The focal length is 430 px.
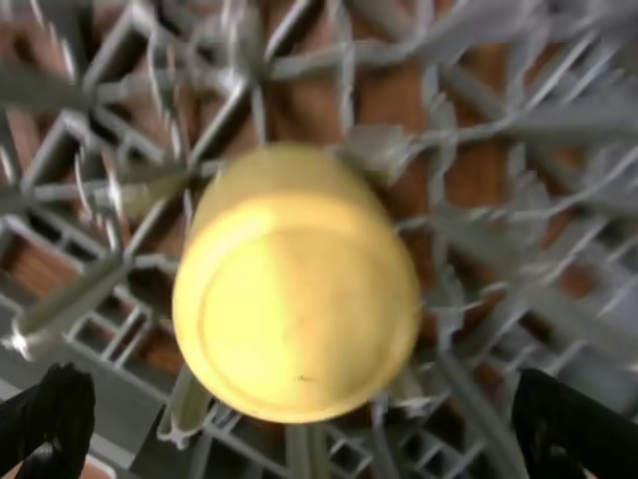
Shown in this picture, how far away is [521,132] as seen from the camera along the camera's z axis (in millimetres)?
178

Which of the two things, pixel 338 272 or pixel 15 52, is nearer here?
pixel 338 272

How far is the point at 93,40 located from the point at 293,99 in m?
0.089

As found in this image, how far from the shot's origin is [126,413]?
0.184 metres

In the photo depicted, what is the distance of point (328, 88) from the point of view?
193 mm

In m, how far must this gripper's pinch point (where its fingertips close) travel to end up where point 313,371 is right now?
0.005

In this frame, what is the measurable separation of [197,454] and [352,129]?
165 mm

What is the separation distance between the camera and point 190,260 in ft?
0.305

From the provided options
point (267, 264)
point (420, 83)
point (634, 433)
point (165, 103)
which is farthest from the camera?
point (420, 83)

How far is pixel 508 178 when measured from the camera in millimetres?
201

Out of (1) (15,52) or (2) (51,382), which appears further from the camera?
(1) (15,52)

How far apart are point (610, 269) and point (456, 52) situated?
0.128m

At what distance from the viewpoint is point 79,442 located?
8.8cm

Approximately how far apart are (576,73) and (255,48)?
0.138 metres

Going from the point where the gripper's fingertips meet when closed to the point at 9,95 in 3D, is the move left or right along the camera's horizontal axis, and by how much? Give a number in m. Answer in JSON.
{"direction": "left", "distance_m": 0.088}

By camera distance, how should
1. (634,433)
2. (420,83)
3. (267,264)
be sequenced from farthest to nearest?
(420,83) > (267,264) > (634,433)

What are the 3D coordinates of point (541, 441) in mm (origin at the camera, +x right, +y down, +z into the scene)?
(44, 40, 86)

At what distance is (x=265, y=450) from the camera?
221mm

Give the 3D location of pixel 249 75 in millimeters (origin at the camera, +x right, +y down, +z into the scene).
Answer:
(-29, -68, 178)

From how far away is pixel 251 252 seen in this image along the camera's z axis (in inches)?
3.56

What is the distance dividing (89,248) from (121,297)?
27 millimetres

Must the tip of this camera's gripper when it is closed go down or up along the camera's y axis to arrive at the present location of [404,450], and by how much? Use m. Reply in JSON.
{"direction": "down", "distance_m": 0.079}

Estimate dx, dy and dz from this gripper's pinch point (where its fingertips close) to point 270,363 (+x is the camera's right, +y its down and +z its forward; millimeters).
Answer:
(-7, -6, 0)

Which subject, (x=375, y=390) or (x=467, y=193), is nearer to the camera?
(x=375, y=390)

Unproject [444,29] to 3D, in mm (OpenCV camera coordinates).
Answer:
(52, -86, 179)

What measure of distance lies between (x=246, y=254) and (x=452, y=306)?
0.431 ft

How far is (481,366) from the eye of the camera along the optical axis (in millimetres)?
222
